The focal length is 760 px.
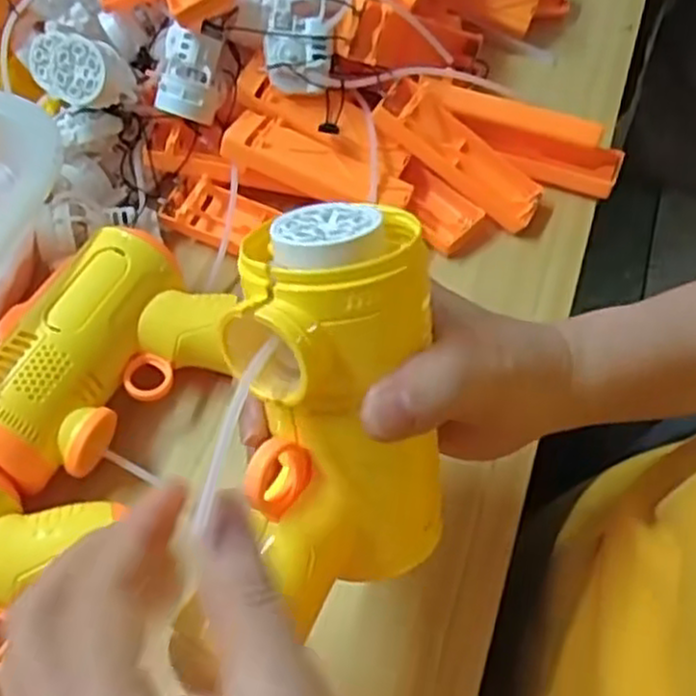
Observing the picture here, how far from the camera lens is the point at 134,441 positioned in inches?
15.21

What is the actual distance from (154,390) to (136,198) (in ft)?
0.447

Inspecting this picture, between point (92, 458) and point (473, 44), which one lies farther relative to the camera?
point (473, 44)

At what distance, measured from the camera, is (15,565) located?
0.310 meters

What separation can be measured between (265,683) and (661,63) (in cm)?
122.5

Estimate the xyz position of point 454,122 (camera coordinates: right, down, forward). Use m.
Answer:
(0.062, -0.132, 0.448)

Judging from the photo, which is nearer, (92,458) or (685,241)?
(92,458)

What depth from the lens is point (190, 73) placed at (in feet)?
1.405

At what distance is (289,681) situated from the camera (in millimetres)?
184

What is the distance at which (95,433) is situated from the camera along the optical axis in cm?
35.2

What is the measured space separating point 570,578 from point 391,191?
0.720 ft

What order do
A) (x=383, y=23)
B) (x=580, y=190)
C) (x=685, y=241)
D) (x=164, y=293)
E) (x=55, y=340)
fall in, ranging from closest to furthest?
(x=55, y=340), (x=164, y=293), (x=383, y=23), (x=580, y=190), (x=685, y=241)

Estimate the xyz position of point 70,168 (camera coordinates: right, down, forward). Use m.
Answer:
(-0.161, -0.104, 0.430)

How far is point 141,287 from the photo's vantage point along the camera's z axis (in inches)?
14.75

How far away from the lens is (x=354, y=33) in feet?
1.366

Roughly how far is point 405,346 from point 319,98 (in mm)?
243

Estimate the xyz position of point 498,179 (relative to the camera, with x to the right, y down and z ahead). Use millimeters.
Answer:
(88, -100, 453)

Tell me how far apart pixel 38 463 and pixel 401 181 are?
0.799ft

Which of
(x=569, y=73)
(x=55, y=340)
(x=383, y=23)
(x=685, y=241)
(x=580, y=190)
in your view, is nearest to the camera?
(x=55, y=340)

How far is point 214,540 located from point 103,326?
0.186 m

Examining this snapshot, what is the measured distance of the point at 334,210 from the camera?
23.7 cm

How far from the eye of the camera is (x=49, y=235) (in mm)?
411
